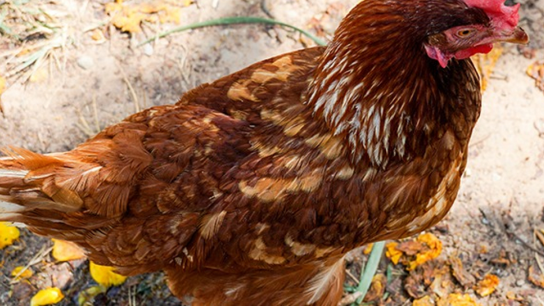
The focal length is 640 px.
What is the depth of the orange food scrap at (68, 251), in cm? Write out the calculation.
Opposite edges: (51, 252), (84, 252)
True span ≈ 12.9 cm
Apparent span = 84 - 51 = 33 px
Distance = focal length * true span / apparent span = 640 * 12.9 / 33 = 250.2 cm
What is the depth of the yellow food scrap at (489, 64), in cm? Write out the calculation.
Opposite edges: (502, 46), (481, 91)
True span ≈ 23.1 cm
Apparent span = sqrt((502 - 481)^2 + (91 - 46)^2) = 50 px
Distance = focal length * true span / apparent span = 640 * 23.1 / 50 = 295.7 cm
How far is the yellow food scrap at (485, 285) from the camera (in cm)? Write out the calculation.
Opposite edges: (477, 294), (497, 276)
True span ≈ 10.8 cm
Apparent span = sqrt((497 - 477)^2 + (294 - 276)^2) = 27 px
Distance = focal length * true span / apparent span = 640 * 10.8 / 27 = 256.0 cm
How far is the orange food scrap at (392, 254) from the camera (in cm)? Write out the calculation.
Opposite edges: (394, 241), (394, 264)
True span ≈ 9.3 cm
Apparent span = 264 - 241 = 23 px
Distance = focal length * true span / apparent span = 640 * 9.3 / 23 = 258.8 cm
